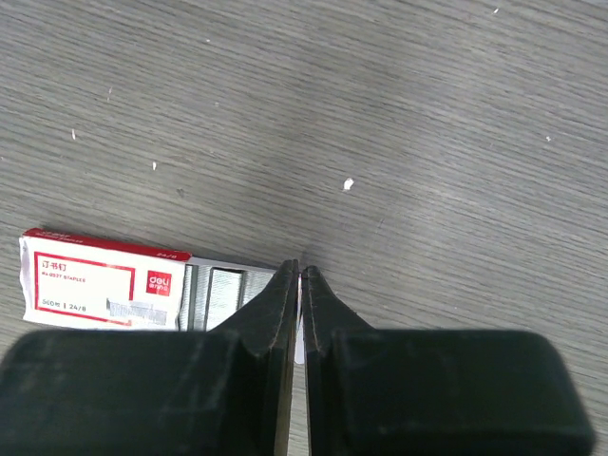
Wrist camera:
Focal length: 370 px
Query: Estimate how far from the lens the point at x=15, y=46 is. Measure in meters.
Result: 0.143
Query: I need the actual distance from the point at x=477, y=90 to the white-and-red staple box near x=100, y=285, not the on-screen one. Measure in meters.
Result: 0.172
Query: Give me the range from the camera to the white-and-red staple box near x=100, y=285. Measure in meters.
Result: 0.154
